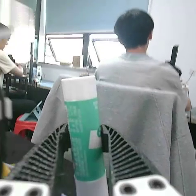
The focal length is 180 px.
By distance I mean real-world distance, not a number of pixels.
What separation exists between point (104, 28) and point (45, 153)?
8.086ft

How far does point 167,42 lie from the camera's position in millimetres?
1897

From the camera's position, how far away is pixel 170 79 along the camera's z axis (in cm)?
62.5

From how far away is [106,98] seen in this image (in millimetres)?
544

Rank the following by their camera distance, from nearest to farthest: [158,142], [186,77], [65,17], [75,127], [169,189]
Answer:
[169,189] → [75,127] → [158,142] → [186,77] → [65,17]

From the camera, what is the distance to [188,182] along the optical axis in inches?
18.72

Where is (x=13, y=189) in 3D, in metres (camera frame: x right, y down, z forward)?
(-0.032, 0.035, 0.071)

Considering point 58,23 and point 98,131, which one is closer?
point 98,131

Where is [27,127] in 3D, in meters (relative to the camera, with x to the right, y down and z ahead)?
(-0.548, 0.226, 1.438)

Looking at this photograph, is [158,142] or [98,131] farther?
[158,142]

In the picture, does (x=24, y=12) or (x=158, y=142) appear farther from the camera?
(x=24, y=12)

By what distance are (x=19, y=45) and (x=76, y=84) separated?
10.206 ft

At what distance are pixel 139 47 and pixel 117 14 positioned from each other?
170.3 centimetres

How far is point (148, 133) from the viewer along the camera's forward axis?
1.651 feet

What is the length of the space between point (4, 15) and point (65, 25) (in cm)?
88.5

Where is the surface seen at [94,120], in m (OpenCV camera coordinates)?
(-0.002, 0.014, 0.119)

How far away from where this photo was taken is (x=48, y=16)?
9.641ft

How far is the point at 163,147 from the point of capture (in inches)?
19.57

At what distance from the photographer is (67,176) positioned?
0.457 m

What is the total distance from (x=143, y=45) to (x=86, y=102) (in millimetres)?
718

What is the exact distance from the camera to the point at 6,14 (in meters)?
2.705

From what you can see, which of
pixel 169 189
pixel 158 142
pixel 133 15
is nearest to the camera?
pixel 169 189

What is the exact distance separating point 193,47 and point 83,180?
1943mm
